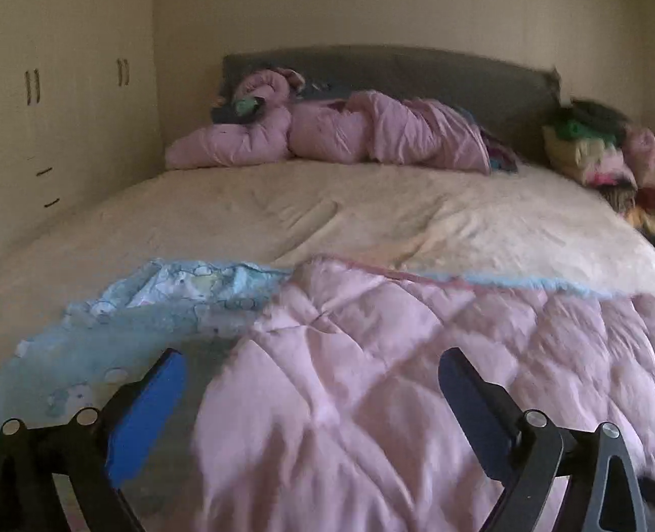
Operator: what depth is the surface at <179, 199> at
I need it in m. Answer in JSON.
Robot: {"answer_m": 0.85}
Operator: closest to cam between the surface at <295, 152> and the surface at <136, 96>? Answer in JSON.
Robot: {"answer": "surface at <295, 152>"}
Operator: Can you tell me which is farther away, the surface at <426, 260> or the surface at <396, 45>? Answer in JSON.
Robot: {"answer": "surface at <396, 45>"}
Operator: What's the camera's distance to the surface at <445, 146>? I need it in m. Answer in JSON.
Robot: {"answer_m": 1.04}
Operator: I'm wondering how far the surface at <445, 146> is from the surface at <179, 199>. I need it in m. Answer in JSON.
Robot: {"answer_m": 0.94}
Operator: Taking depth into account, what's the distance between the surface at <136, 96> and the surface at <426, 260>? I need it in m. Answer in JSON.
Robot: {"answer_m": 2.44}
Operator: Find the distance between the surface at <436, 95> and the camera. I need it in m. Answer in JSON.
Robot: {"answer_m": 1.51}
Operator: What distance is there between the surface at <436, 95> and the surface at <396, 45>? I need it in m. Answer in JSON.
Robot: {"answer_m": 0.44}
